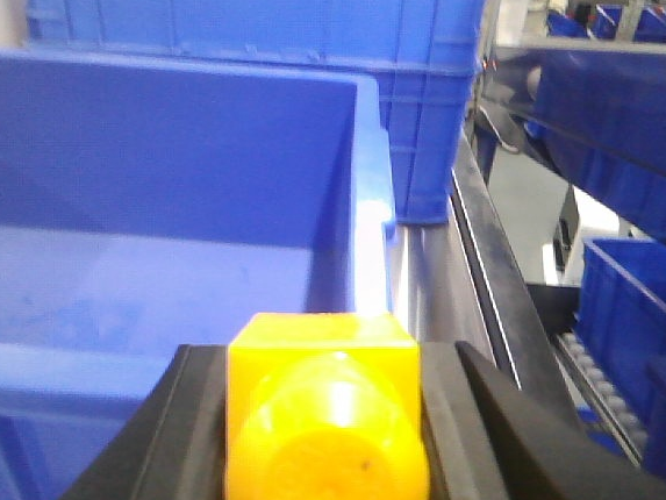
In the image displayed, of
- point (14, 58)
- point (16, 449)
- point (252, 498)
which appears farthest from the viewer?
point (14, 58)

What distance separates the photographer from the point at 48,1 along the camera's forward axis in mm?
499

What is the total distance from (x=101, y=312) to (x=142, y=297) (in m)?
0.033

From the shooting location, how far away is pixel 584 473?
0.078m

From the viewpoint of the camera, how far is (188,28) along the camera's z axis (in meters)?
0.509

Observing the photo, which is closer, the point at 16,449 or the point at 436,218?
the point at 16,449

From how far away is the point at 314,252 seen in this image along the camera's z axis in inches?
21.53

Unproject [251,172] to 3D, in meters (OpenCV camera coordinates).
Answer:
(-0.073, -0.069, 0.511)

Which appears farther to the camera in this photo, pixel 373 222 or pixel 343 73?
pixel 343 73

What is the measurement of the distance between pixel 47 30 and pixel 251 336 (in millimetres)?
526

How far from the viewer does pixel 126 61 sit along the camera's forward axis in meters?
0.472

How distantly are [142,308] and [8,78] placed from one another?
225 mm

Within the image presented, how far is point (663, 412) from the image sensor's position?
56.8 centimetres

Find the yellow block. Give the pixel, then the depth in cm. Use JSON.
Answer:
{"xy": [326, 438], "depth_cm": 7.8}

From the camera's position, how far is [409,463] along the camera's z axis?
0.080 metres

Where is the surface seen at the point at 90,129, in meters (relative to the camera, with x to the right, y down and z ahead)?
(-0.212, -0.105, 0.497)

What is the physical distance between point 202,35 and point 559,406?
417 mm

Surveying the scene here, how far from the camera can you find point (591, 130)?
0.735m
